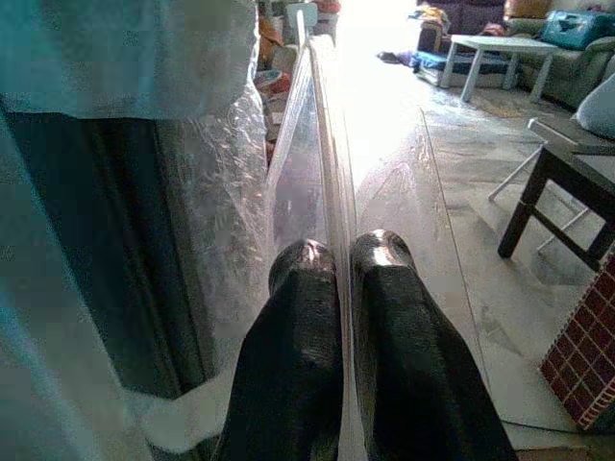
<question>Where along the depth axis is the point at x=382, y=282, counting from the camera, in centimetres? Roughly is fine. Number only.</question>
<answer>7</answer>
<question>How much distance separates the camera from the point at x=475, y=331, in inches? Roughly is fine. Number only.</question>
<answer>39</answer>
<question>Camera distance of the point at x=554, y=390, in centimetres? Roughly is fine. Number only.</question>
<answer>88</answer>
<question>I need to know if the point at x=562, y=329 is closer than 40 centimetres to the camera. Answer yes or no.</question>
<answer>No.</answer>
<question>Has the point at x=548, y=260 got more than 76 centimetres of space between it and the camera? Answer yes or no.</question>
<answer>Yes.</answer>
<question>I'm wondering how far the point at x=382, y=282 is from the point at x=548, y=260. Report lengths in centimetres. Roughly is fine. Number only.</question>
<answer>137</answer>
